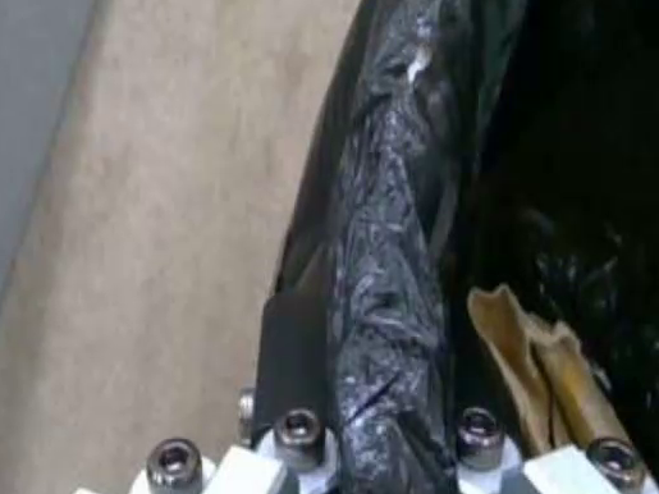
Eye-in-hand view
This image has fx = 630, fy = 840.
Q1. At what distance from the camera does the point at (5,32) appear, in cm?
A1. It's about 49.1 centimeters away.

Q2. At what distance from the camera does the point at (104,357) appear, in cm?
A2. It's about 49.1 centimeters away.

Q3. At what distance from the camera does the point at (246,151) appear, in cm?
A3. It's about 54.3 centimeters away.

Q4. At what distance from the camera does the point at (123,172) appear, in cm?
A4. It's about 55.4 centimeters away.

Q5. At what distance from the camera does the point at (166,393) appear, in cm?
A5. It's about 47.4 centimeters away.

